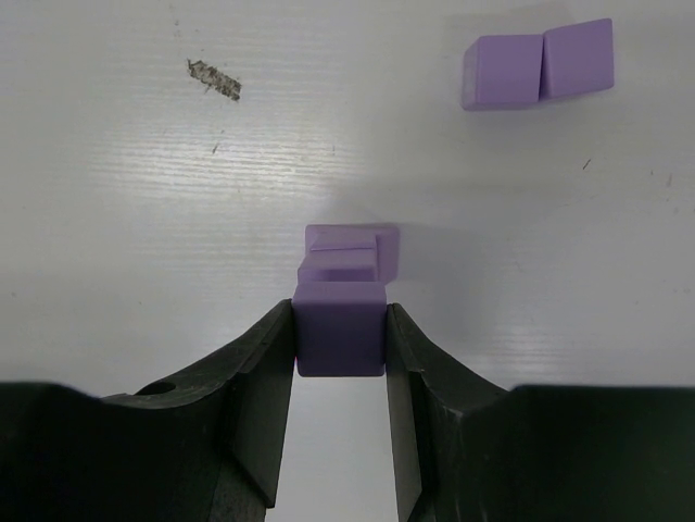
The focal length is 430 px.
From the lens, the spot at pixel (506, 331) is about 254 mm away.
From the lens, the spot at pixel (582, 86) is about 194 mm away.
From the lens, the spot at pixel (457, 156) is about 231 mm away.
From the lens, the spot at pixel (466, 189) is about 235 mm away.
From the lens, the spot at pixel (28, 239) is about 249 mm away.
